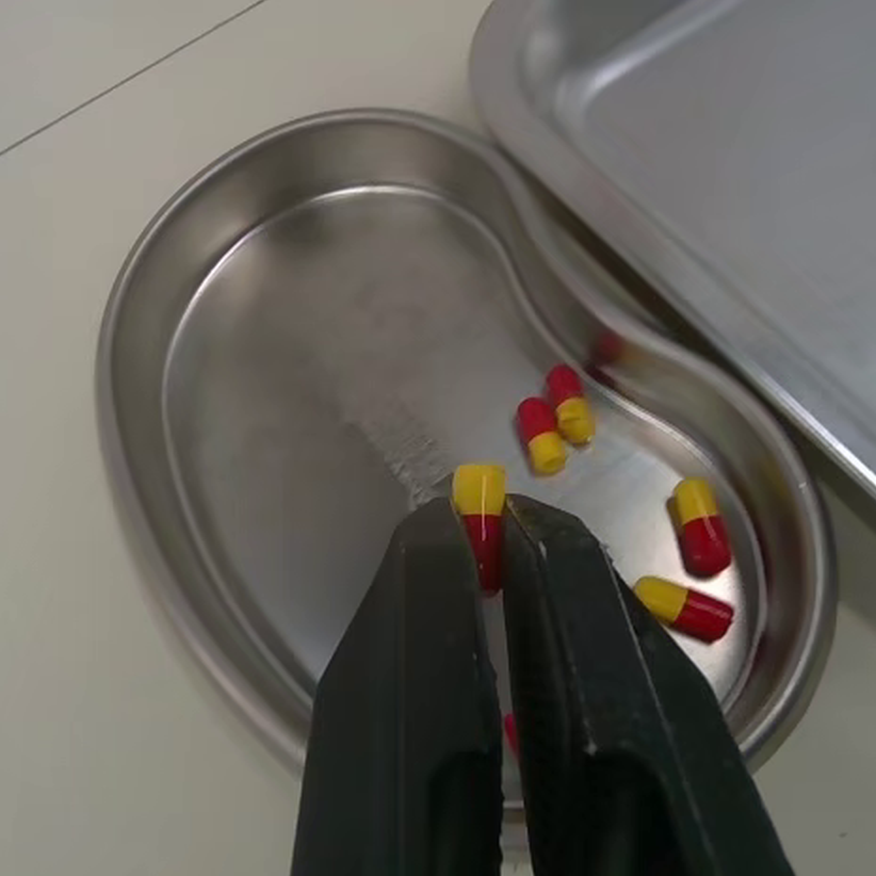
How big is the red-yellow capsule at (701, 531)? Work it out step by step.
Actual size ≈ 1.9 cm
Endpoints: (690, 480), (711, 575)
Size in pixels = √((711 - 690)² + (575 - 480)²) = 97 px
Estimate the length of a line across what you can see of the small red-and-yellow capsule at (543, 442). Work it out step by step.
Actual size ≈ 1.7 cm
Endpoints: (527, 400), (554, 471)
Size in pixels = √((554 - 527)² + (471 - 400)²) = 76 px
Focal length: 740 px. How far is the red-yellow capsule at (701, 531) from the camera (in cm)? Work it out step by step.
Depth = focal length × actual size / size in pixels = 740 × 1.9 / 97 = 14.5 cm
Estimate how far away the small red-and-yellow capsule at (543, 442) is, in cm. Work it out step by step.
Depth = focal length × actual size / size in pixels = 740 × 1.7 / 76 = 16.6 cm
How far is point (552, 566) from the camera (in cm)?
7.5
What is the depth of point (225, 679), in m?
0.14
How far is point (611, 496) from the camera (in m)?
0.16
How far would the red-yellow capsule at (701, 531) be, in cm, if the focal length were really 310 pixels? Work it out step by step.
Depth = focal length × actual size / size in pixels = 310 × 1.9 / 97 = 6.1 cm
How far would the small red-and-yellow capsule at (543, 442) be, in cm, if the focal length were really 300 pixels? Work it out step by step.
Depth = focal length × actual size / size in pixels = 300 × 1.7 / 76 = 6.7 cm
